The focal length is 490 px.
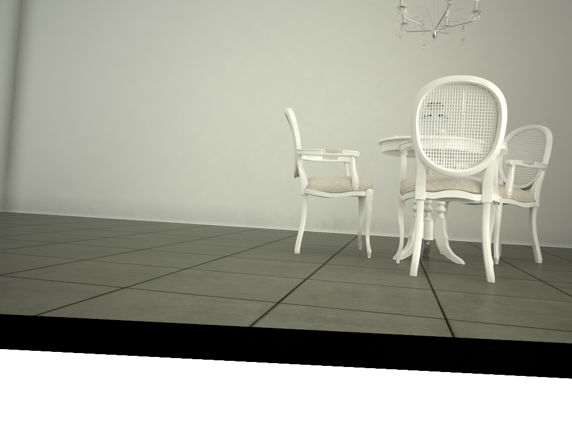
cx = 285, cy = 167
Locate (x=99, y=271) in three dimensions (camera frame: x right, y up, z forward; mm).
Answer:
(-859, -479, 2275)

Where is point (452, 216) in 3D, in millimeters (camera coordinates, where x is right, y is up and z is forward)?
(1901, -556, 5642)

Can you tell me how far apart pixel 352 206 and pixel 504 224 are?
5.58 ft

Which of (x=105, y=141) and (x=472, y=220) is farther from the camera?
(x=105, y=141)

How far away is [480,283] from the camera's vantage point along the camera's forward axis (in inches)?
98.3

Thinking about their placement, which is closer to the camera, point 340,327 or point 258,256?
point 340,327

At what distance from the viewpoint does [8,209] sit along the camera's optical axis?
692 centimetres

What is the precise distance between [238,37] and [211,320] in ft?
17.5

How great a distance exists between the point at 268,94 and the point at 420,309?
470 cm

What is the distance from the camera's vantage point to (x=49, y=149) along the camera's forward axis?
685 cm

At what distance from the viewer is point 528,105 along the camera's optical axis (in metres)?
5.55

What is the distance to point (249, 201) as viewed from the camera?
6.17 meters

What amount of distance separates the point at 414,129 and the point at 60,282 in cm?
186

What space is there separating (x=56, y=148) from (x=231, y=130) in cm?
255

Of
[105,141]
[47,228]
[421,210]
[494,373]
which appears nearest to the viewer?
[494,373]

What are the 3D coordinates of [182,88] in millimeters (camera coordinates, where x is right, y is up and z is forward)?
(-1354, 1042, 6478)

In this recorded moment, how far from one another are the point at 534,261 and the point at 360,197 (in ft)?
4.53

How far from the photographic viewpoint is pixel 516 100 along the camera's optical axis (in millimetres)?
5582

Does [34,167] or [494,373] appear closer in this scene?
[494,373]

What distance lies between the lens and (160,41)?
660cm

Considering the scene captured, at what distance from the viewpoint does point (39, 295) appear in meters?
1.71

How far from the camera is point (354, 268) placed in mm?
2804

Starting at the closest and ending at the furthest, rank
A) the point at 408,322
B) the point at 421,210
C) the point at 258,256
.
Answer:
the point at 408,322 → the point at 421,210 → the point at 258,256
